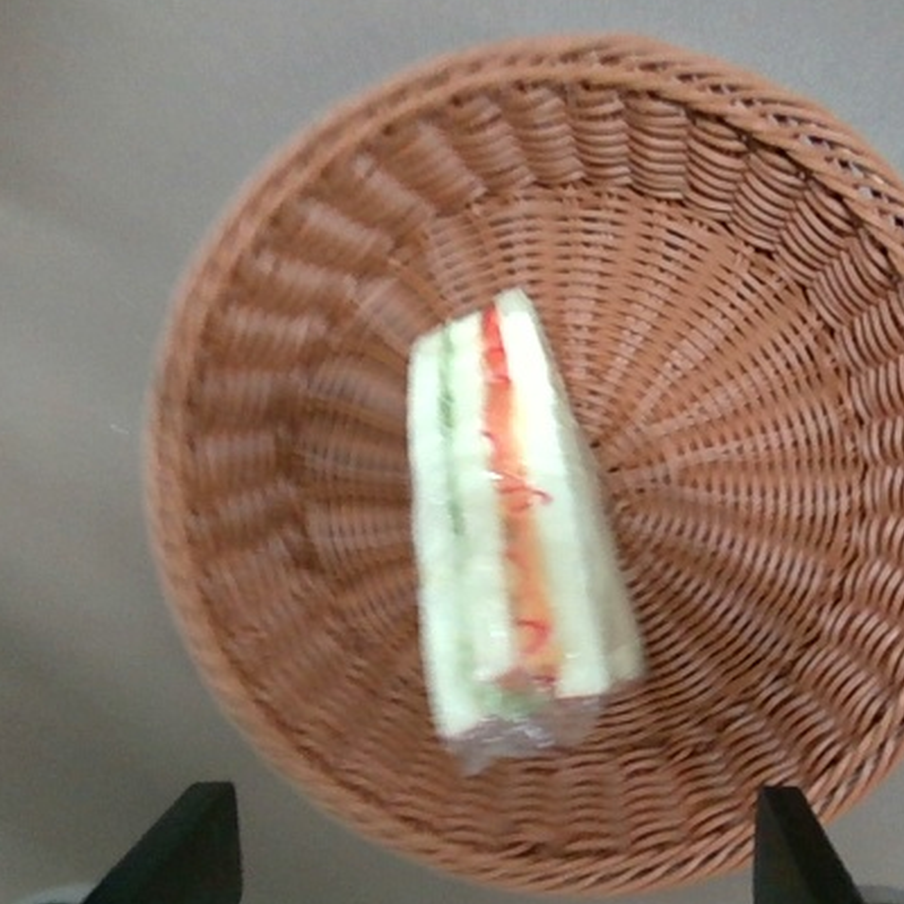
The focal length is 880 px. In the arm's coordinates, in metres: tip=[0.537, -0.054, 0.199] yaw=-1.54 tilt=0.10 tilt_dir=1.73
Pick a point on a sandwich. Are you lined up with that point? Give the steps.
Sandwich: at (514, 529)
Where the gripper would land: (549, 666)
Gap right in the picture ≈ -0.013 m
Gap up in the picture ≈ 0.032 m
Picture right, in the arm's axes = (cos(yaw), sin(yaw)) = (cos(-1.54), sin(-1.54)) = (0.031, -1.000)
Picture up, in the arm's axes = (-sin(yaw), cos(yaw)) = (1.000, 0.031)
Move = gap right × picture right + gap up × picture up = -0.013 × (0.031, -1.000) + 0.032 × (1.000, 0.031) = (0.032, 0.014) m
Target = tip + move = (0.537, -0.054) + (0.032, 0.014) = (0.569, -0.040) m
Length of the move = √(0.032² + 0.014²) = 0.035 m
Lined up (within 0.02 m)? 0.035 ≥ 0.02, so no
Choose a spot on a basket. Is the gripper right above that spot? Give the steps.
Basket: at (814, 416)
Where the gripper would land: (549, 666)
Gap right in the picture ≈ 0.085 m
Gap up in the picture ≈ 0.058 m
Picture right, in the arm's axes = (cos(yaw), sin(yaw)) = (cos(-1.54), sin(-1.54)) = (0.031, -1.000)
Picture up, in the arm's axes = (-sin(yaw), cos(yaw)) = (1.000, 0.031)
Move = gap right × picture right + gap up × picture up = 0.085 × (0.031, -1.000) + 0.058 × (1.000, 0.031) = (0.061, -0.083) m
Target = tip + move = (0.537, -0.054) + (0.061, -0.083) = (0.598, -0.137) m
Length of the move = √(0.061² + (-0.083)²) = 0.103 m
Lined up (within 0.02 m)? 0.103 ≥ 0.02, so no
